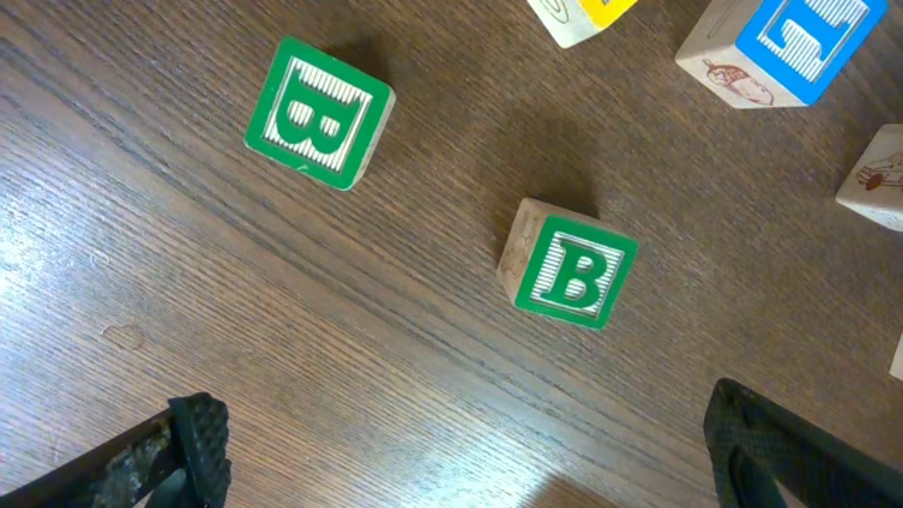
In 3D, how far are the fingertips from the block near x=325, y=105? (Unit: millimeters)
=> 84
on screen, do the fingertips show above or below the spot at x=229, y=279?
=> below
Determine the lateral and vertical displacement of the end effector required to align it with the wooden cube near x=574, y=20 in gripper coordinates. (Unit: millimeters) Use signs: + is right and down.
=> (35, -75)
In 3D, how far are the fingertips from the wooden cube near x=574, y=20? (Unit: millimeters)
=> 110
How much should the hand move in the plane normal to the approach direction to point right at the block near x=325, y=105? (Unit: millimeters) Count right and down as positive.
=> (-33, -55)
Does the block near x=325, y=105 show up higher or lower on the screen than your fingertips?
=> higher
